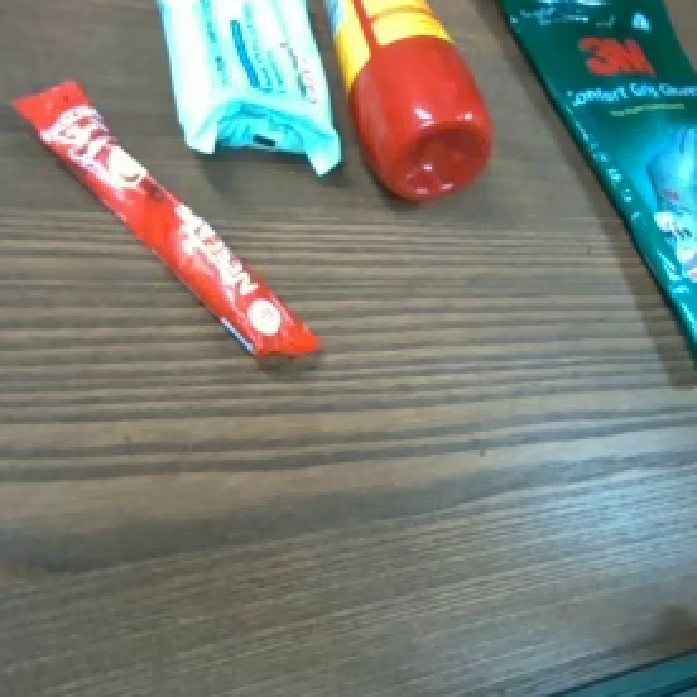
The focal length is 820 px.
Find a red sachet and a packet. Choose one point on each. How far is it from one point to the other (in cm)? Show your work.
Red sachet: at (178, 236), depth ≈ 33.0 cm
Packet: at (246, 59), depth ≈ 35.7 cm
Difference across the image ≈ 8.7 cm
Depth difference = 35.7 − 33.0 = 2.7 cm
Total distance = √(difference across the image² + depth difference²) = √(8.7² + 2.7²) = 9.1 cm
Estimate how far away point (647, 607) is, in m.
0.368
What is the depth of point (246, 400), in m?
0.330
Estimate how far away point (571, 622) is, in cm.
35.0
